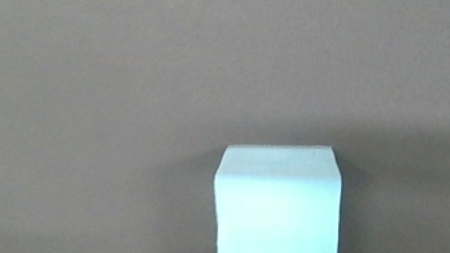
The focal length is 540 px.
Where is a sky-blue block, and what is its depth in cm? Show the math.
Pixel: (278, 192)
Edges: (217, 215), (339, 218)
Apparent span = √((339 − 217)² + (218 − 215)²) = 122 px
Actual span ≈ 5.8 cm
Depth = focal length × actual span / apparent span = 540 × 5.8 / 122 = 25.7 cm
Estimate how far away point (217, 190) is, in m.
0.26
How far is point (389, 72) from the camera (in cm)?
29.3
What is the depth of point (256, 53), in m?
0.29
